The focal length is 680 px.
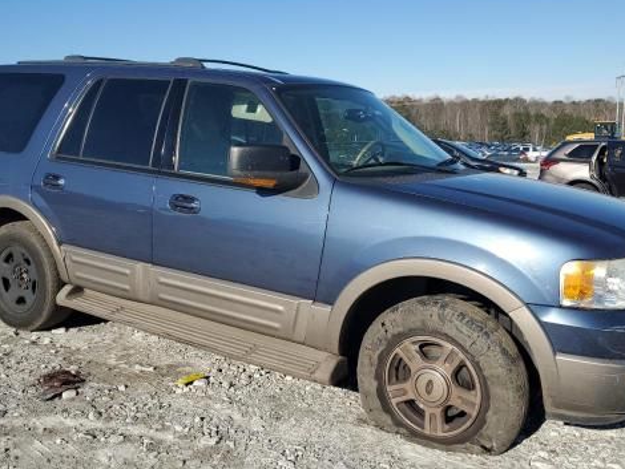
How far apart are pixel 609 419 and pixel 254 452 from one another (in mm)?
1697

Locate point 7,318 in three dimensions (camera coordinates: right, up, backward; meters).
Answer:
(-2.29, -0.63, -5.01)

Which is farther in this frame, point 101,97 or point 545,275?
point 101,97

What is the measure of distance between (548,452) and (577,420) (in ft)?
1.25

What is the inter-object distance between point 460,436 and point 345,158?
1.60 m

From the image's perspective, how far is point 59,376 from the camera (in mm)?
4160

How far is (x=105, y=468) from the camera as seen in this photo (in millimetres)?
3106

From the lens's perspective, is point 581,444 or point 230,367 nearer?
point 581,444

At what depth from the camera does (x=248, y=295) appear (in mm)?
3802

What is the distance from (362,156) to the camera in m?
3.93

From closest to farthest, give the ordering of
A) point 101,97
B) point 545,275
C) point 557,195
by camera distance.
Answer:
1. point 545,275
2. point 557,195
3. point 101,97

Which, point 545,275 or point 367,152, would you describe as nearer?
point 545,275

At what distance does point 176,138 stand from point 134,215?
0.54 m

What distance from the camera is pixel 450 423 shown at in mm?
3425

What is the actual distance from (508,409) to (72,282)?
2.99m

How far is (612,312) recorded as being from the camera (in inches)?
121

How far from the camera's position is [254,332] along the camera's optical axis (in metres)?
3.90

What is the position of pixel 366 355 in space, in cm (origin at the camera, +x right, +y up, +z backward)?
(28, -63, -354)

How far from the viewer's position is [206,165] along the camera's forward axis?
401 centimetres

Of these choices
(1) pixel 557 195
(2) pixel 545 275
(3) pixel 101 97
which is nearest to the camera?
(2) pixel 545 275

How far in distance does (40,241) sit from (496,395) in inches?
128

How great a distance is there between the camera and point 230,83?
4109 mm

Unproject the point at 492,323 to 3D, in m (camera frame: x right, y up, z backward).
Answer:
(0.87, -0.43, -3.28)
